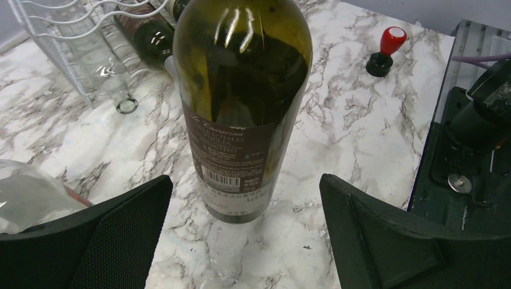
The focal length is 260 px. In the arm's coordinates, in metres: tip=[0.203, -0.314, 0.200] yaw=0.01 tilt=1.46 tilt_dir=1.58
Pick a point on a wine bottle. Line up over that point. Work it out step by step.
Wine bottle: pixel (147, 32)
Where the gripper would land: (247, 252)
Gap right in the picture ≈ -0.155 m
Gap up in the picture ≈ 0.295 m
Picture right, in the arm's axes = (cos(yaw), sin(yaw)) = (cos(0.01), sin(0.01)) = (1.000, 0.010)
Picture up, in the arm's axes = (-sin(yaw), cos(yaw)) = (-0.010, 1.000)
Move = gap right · picture right + gap up · picture up = -0.155 · (1.000, 0.010) + 0.295 · (-0.010, 1.000) = (-0.158, 0.293) m
Target = tip + move = (0.203, -0.314) + (-0.158, 0.293) = (0.045, -0.021) m
Distance to move = √((-0.158)² + 0.293²) = 0.333 m
Already lined up (within 0.02 m)? 0.333 ≥ 0.02, so no
